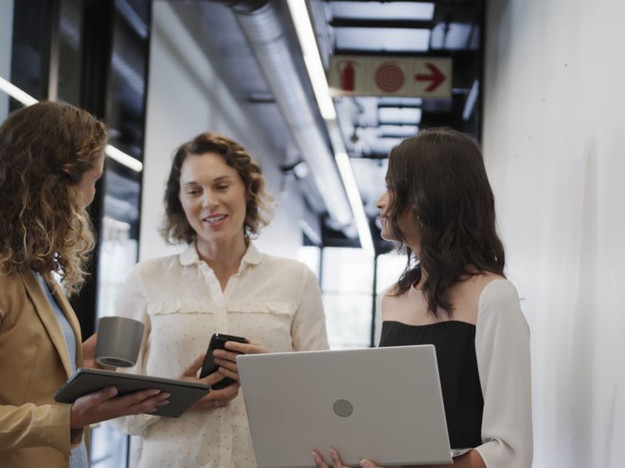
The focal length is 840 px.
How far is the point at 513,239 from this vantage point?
11.7ft

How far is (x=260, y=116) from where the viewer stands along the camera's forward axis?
9088mm

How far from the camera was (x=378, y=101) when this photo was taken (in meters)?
7.85

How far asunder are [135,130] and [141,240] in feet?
2.34

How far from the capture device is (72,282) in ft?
6.76

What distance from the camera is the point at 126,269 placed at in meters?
5.30

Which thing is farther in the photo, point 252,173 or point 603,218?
point 252,173

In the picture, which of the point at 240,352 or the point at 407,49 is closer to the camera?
the point at 240,352

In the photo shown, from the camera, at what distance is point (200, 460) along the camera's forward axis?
2.46 meters

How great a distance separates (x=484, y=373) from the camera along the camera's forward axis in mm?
1831

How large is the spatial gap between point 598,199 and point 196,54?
508 centimetres

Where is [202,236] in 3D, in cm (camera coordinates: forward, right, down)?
(271, -35, 1)

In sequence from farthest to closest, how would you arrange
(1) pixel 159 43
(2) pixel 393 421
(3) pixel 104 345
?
(1) pixel 159 43
(3) pixel 104 345
(2) pixel 393 421

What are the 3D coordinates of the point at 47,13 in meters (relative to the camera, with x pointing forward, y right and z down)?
(4.13, -1.29, -1.08)

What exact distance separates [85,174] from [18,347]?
0.44 meters

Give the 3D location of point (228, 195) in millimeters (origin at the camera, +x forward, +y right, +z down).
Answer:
(2728, -273, -127)

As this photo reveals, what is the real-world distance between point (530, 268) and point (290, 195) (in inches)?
362

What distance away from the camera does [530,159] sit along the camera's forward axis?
3.05 m

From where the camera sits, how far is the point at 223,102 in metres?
7.71

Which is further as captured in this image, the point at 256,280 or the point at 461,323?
the point at 256,280

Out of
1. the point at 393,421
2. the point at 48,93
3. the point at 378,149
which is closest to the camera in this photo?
the point at 393,421

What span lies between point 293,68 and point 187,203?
10.7 ft

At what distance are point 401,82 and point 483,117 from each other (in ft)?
2.02
